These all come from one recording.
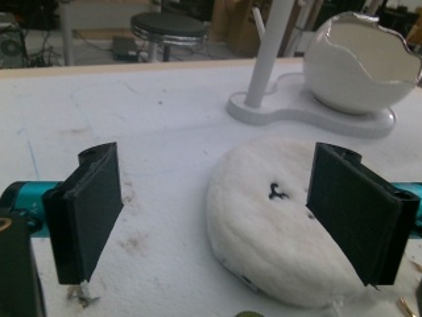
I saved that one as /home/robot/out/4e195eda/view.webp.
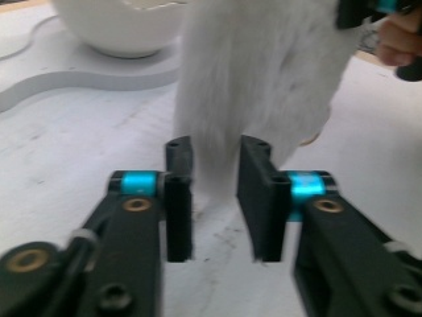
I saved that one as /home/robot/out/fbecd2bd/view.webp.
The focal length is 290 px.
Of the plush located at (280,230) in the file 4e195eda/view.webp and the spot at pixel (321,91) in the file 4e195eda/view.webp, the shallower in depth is the plush located at (280,230) in the file 4e195eda/view.webp.
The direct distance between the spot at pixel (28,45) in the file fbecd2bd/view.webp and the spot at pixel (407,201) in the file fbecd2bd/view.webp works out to 35.3 centimetres.
